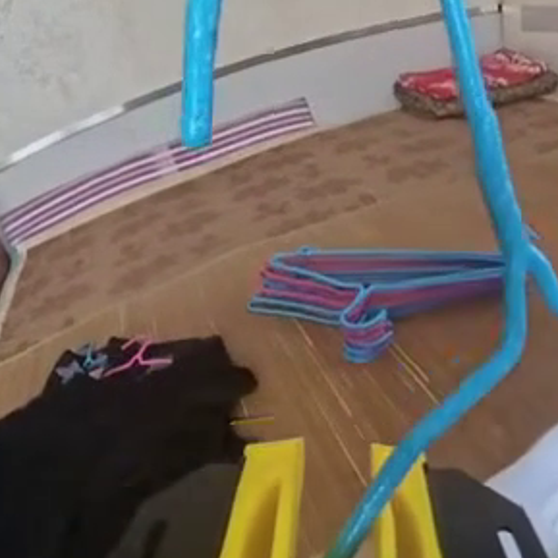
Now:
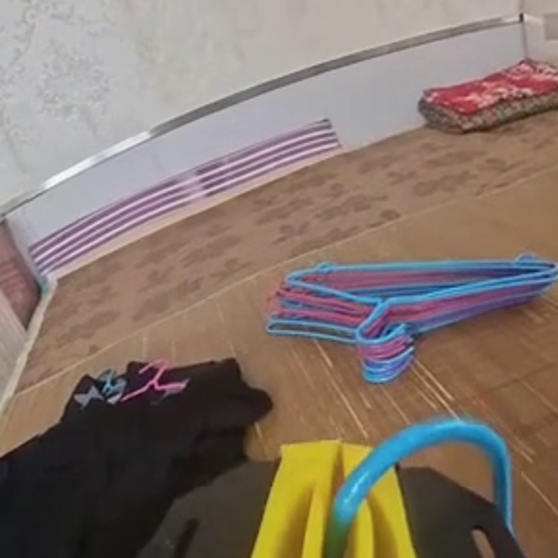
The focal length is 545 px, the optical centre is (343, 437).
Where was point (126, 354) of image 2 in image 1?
[105, 328]
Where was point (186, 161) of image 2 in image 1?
[160, 135]
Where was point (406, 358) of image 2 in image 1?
[385, 340]
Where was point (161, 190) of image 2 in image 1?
[133, 163]
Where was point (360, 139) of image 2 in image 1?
[334, 120]
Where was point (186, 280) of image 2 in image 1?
[162, 256]
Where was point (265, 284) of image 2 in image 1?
[245, 263]
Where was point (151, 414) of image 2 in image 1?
[136, 389]
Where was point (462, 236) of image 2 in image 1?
[437, 224]
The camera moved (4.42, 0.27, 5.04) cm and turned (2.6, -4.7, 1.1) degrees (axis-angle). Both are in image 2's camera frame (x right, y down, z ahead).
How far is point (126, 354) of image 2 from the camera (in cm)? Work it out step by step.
Match in image 1: (105, 328)
Lens distortion: too large to triangulate
Depth by eye ≈ 125.0 cm
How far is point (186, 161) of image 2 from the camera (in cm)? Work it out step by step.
Match in image 1: (160, 135)
Lens distortion: too large to triangulate
Depth by eye ≈ 204.9 cm
